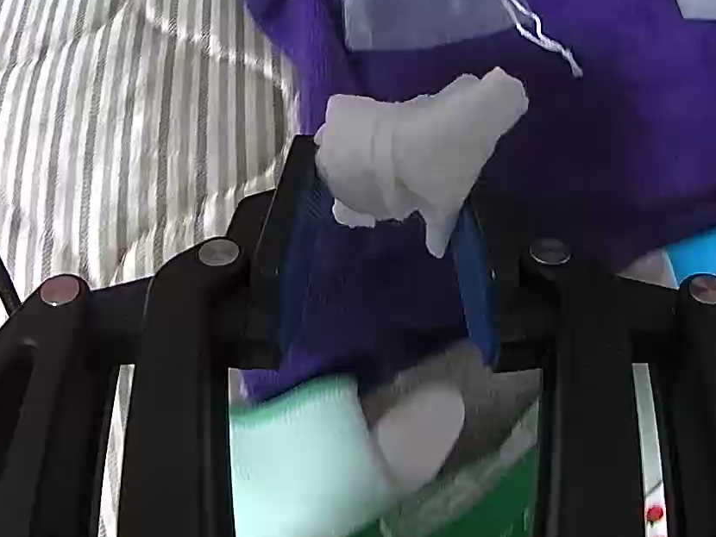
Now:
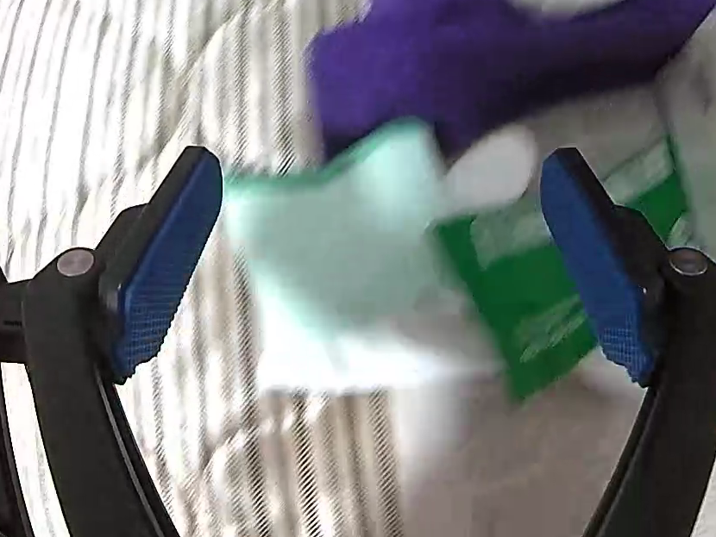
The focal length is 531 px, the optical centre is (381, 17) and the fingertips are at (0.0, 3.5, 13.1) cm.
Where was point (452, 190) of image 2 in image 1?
[378, 458]
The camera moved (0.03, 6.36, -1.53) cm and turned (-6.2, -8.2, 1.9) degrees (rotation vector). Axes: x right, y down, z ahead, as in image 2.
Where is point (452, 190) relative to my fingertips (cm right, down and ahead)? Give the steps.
Same point in image 1: (378, 458)
Lens distortion: too large to triangulate
Estimated depth ≈ 15.4 cm
Right of the camera ≈ 2.1 cm
Down from the camera ≈ 5.3 cm
From the fingertips = (right, down, depth) - fingertips = (2.1, 5.3, 15.4) - (0.0, 3.5, 13.1) = (2.1, 1.8, 2.3) cm
Would closing now pinch that exact spot? no
